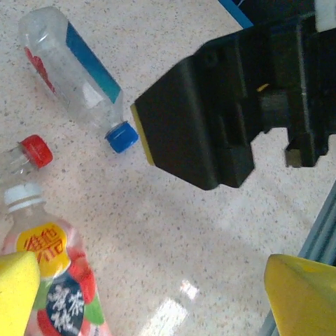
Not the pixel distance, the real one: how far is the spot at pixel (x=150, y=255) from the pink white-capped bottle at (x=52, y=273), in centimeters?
It's about 12.3 centimeters.

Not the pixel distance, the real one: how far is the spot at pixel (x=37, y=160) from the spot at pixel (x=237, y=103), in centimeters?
It's about 19.2 centimeters.

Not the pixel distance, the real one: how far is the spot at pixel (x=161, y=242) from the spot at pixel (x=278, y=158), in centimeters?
It's about 22.6 centimeters.

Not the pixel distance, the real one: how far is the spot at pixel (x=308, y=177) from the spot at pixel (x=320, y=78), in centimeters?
It's about 35.1 centimeters.

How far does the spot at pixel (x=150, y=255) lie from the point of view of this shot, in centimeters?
I'd estimate 29.5 centimeters.

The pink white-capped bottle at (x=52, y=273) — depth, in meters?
0.192 meters from the camera.

